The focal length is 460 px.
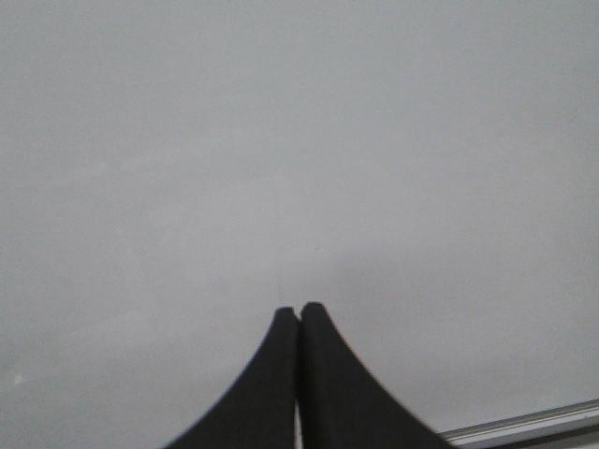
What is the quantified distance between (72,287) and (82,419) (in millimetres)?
93

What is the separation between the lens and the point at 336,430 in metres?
0.06

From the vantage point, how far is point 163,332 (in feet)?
0.86

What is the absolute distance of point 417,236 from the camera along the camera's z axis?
0.810 ft

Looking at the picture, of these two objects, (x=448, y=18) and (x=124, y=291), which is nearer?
(x=448, y=18)

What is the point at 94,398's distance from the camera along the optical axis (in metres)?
0.28

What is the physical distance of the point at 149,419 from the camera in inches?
11.29

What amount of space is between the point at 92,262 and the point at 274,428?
216 mm

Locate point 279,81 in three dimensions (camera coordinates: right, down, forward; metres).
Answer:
(-0.012, -0.066, 0.226)

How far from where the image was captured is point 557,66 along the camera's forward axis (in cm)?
23.7

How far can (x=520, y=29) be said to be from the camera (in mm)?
232

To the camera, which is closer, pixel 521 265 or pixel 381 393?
pixel 381 393

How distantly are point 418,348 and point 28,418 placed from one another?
0.24 m

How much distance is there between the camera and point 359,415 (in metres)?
0.07

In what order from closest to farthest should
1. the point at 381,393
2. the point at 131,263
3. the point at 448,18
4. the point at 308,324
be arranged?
the point at 381,393, the point at 308,324, the point at 448,18, the point at 131,263

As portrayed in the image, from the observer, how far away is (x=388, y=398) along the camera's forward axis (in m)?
0.07

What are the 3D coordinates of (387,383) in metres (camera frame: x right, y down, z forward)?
(0.052, 0.102, 0.280)

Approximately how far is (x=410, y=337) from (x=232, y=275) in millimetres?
108

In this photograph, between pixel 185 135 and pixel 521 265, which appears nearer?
pixel 185 135

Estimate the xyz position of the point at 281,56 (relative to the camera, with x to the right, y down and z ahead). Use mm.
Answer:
(-11, -77, 224)

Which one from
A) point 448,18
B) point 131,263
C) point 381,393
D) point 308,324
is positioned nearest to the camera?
point 381,393

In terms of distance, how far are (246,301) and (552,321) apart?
177 mm

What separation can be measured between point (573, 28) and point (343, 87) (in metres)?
0.12
